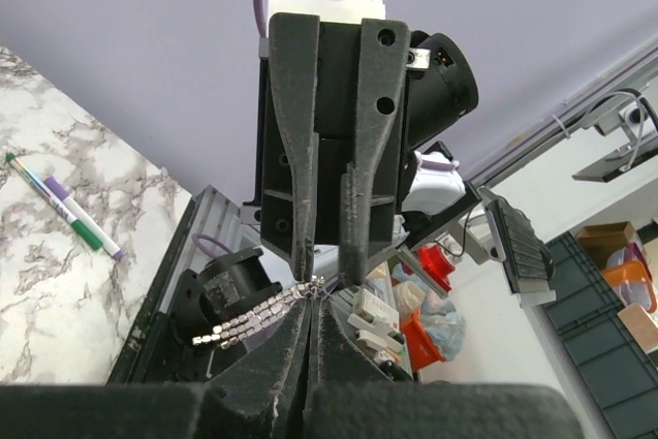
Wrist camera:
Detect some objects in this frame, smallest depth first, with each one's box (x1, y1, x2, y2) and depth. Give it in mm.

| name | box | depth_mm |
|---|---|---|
| purple marker | [43, 176, 124, 260] | 522 |
| gray plastic crate | [544, 233, 624, 334] | 2404 |
| orange plastic bin | [601, 260, 658, 313] | 2409 |
| orange plastic bin | [402, 310, 445, 372] | 2437 |
| cardboard box | [577, 222, 636, 270] | 2688 |

